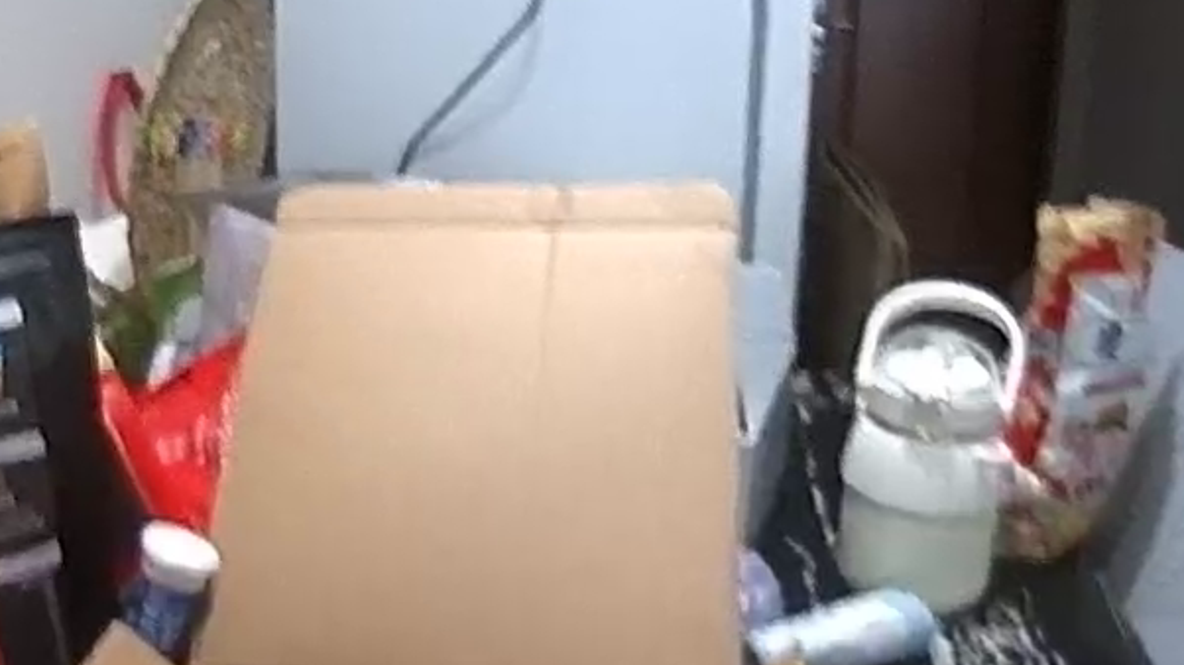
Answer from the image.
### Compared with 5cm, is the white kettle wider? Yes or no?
yes

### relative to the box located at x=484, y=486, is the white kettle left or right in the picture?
right

